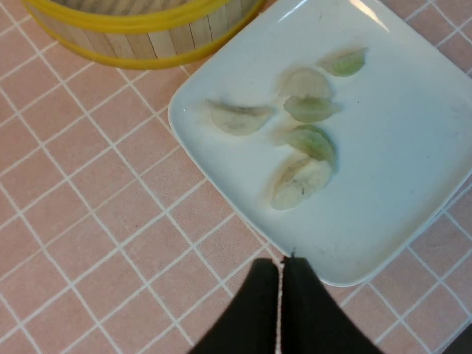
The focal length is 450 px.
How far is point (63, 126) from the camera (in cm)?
41.0
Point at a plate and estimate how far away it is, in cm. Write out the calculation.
Pixel: (414, 128)
Edges: (231, 41), (434, 214)
Span in the image = √((434 - 231)² + (214 - 41)²) = 267 px
Physical span ≈ 23.8 cm
Depth = focal length × physical span / span in the image = 450 × 23.8 / 267 = 40.1 cm
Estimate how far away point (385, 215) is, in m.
0.395
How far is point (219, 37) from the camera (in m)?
0.424
